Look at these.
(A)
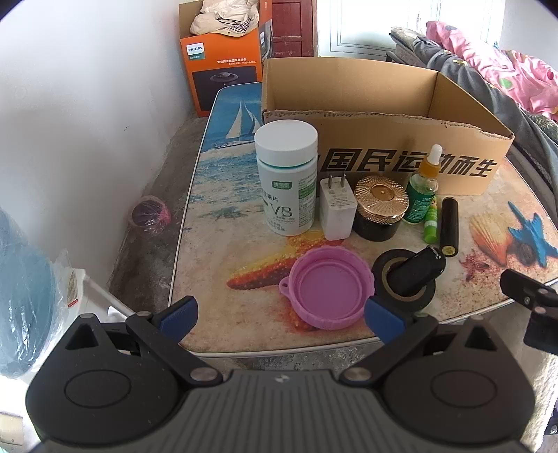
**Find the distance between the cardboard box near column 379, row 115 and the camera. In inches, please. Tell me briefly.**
Estimated at 8.2 inches.

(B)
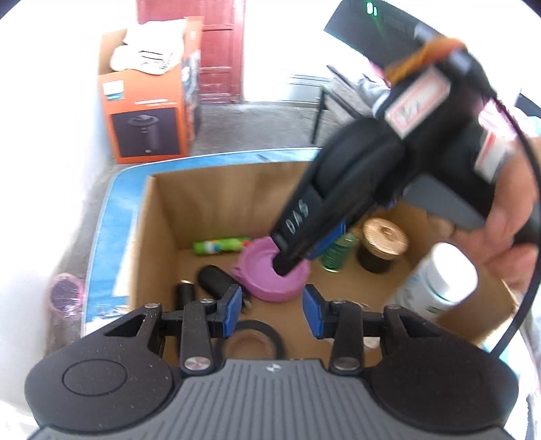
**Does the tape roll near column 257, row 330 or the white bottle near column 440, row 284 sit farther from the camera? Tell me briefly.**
The more distant is the tape roll.

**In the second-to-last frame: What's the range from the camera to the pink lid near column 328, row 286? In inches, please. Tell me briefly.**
Roughly 9.0 inches.

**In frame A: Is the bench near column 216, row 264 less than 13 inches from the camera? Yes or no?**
Yes

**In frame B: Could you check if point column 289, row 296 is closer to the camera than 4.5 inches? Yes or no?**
No

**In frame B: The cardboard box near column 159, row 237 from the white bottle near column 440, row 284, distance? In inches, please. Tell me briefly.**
Close to 9.8 inches.

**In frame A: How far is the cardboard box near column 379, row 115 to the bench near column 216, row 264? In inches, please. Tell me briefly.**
Somewhere around 8.4 inches.

